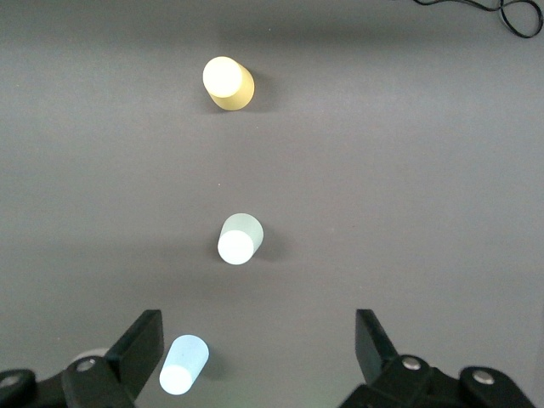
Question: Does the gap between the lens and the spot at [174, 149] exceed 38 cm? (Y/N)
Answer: Y

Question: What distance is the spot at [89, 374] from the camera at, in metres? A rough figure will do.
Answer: 0.10 m

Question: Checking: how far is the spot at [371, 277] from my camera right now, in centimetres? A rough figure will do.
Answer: 60 cm

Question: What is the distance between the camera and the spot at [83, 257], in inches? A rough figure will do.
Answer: 24 in

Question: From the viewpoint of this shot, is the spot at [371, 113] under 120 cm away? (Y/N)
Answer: Y

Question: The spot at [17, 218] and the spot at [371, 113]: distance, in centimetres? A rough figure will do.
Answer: 67 cm

